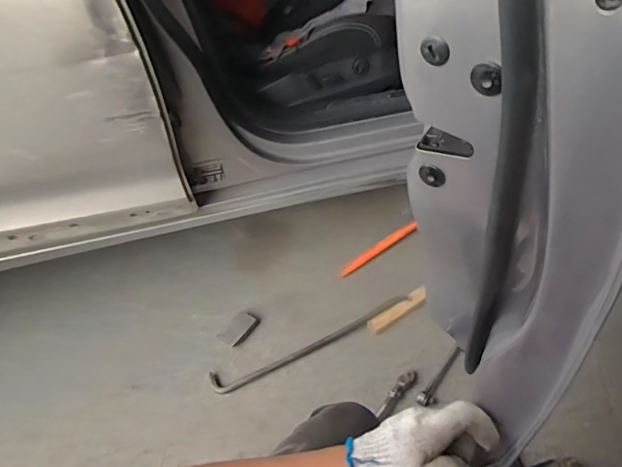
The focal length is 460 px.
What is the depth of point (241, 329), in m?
1.119
